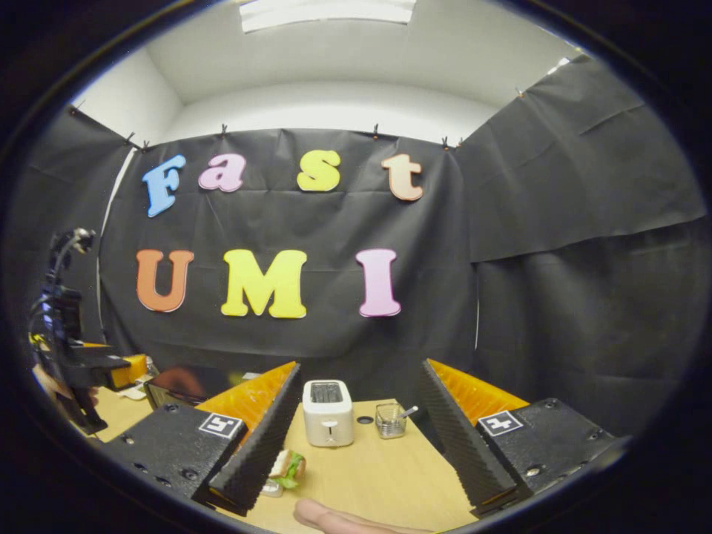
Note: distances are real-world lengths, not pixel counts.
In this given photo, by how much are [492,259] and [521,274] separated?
0.171m

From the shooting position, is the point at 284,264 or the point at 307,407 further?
the point at 284,264

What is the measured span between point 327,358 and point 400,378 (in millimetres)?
332

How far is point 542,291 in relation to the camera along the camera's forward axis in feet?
1.959

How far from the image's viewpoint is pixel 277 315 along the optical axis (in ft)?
2.872

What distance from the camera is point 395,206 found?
1016mm

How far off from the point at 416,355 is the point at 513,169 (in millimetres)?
964

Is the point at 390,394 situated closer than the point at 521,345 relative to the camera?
No

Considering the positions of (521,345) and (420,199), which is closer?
(521,345)

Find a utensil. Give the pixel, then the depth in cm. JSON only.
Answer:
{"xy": [390, 420], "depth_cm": 55.1}

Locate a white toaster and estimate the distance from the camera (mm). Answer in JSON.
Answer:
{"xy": [328, 421], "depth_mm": 457}

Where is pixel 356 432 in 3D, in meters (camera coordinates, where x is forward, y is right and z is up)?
(0.577, 0.005, -0.586)

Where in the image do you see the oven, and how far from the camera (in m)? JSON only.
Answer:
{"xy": [182, 384], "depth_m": 0.675}

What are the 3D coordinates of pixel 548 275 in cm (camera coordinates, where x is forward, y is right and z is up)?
(57.6, 61.1, -2.6)

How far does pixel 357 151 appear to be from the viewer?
1.043 meters

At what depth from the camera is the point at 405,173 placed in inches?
40.91

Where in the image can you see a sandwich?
(290, 468)

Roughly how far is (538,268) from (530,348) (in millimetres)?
315

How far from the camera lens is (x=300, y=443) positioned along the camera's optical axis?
45.8 cm

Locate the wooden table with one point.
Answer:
(378, 475)

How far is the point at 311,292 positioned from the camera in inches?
35.97

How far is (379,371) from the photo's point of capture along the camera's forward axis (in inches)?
35.36
